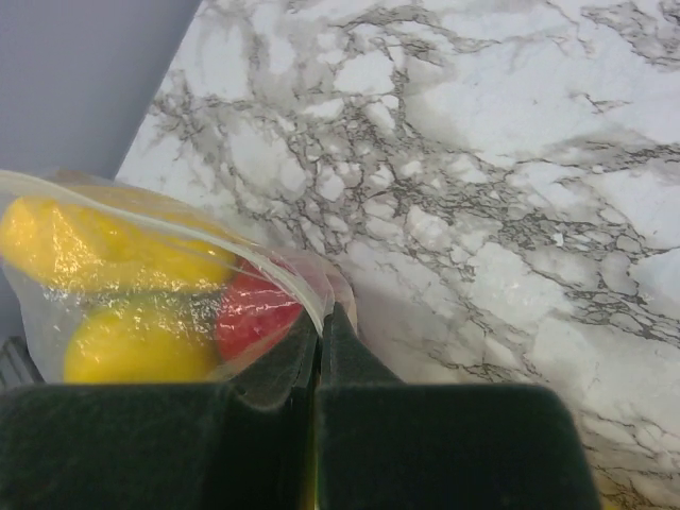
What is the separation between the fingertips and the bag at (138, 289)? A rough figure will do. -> I estimate 95 mm.
